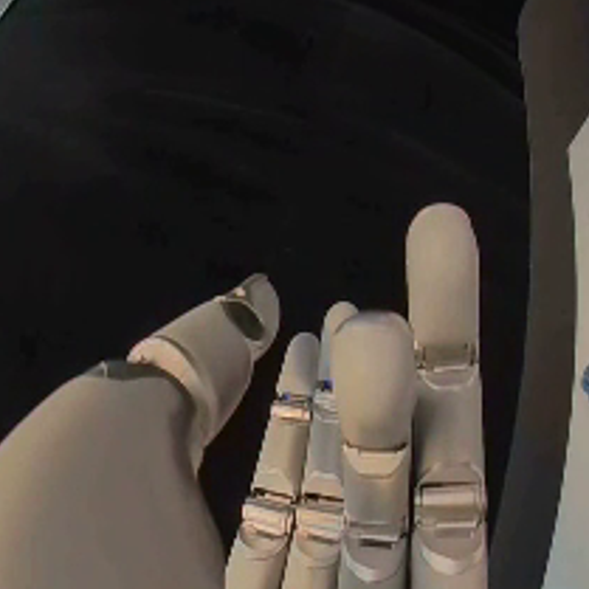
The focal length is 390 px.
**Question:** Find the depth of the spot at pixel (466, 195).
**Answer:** It's about 0.680 meters away.

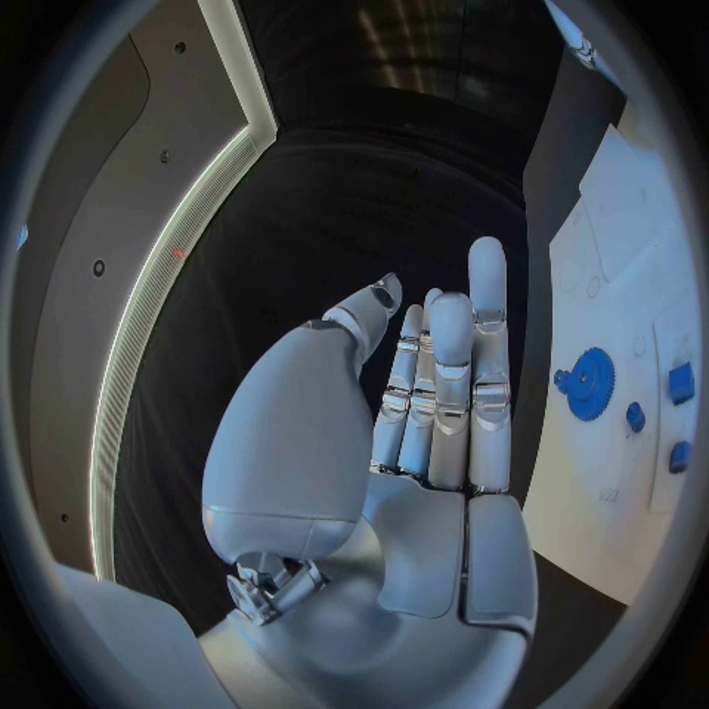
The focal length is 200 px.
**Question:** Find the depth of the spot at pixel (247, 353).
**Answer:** It's about 0.646 meters away.

